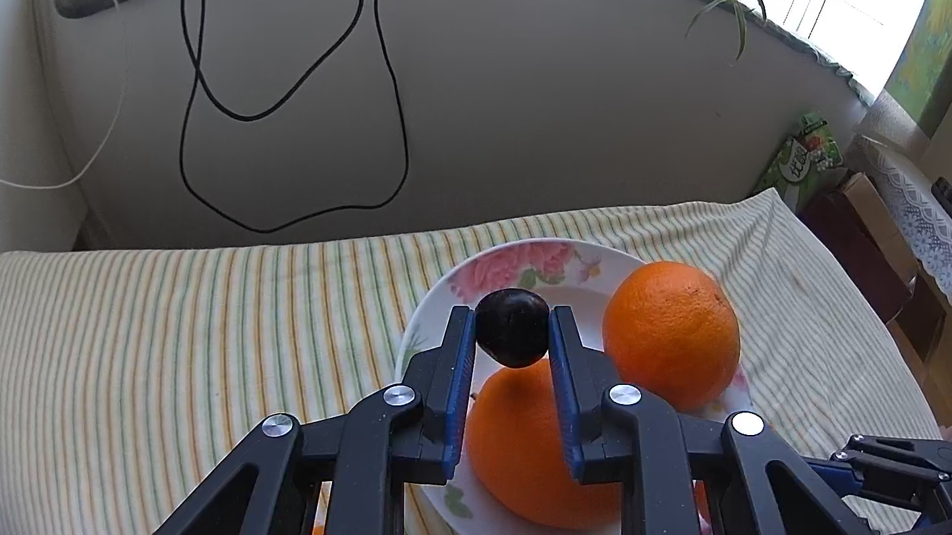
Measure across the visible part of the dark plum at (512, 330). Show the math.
Actual span ≈ 2.5 cm
Opposite edges: (512, 287), (512, 368)
Span in pixels = 368 - 287 = 81 px
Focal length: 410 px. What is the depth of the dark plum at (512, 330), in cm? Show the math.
Distance = focal length * actual span / span in pixels = 410 * 2.5 / 81 = 12.7 cm
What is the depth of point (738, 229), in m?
0.332
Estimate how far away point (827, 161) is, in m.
0.629
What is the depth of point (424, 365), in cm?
9.3
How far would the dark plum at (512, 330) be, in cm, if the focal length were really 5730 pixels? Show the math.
Distance = focal length * actual span / span in pixels = 5730 * 2.5 / 81 = 176.9 cm
